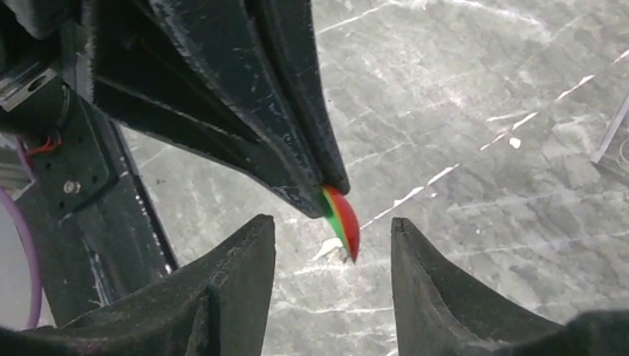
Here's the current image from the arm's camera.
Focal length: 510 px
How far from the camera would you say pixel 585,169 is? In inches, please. Close to 11.5 in.
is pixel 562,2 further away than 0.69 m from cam no
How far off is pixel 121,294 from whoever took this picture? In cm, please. 41.6 cm, roughly.
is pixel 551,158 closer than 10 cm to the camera no
